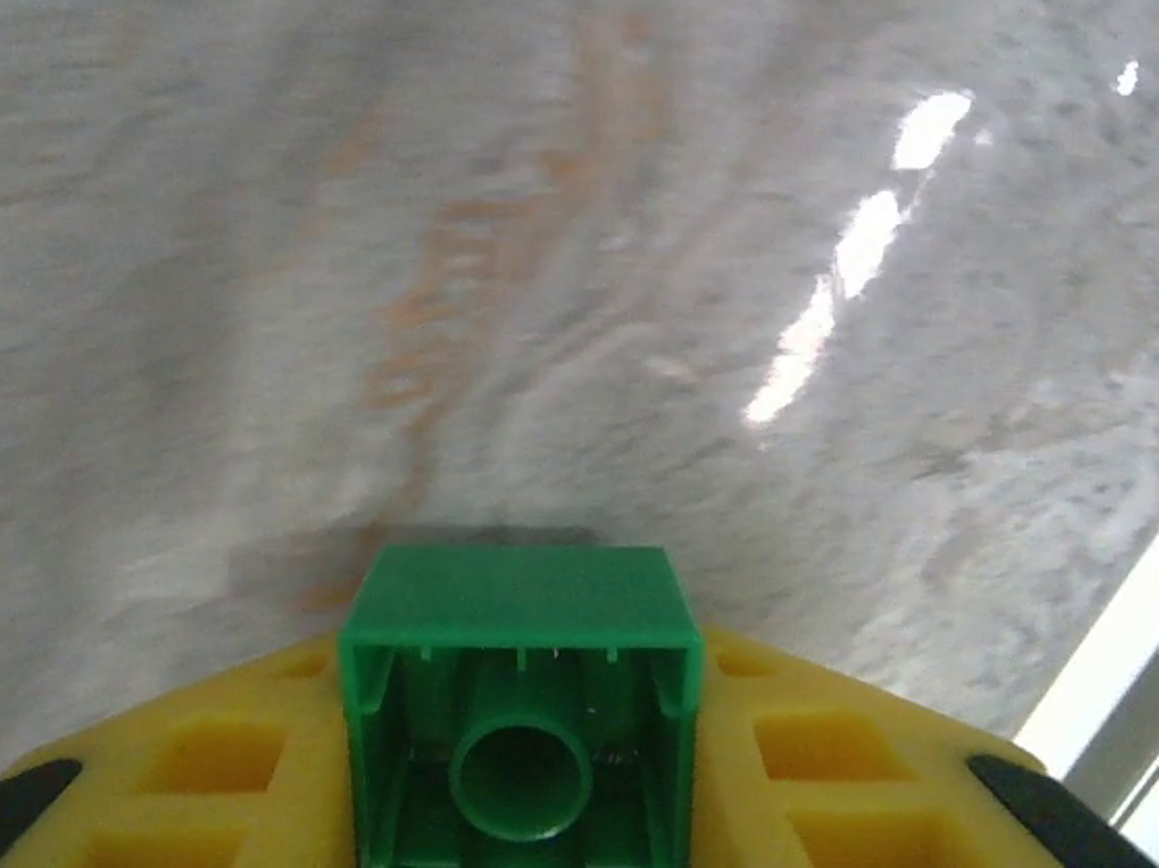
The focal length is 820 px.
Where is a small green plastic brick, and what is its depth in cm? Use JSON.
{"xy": [524, 680], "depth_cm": 7.8}
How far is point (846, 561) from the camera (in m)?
0.10
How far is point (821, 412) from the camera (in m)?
0.09
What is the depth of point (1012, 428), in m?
0.09
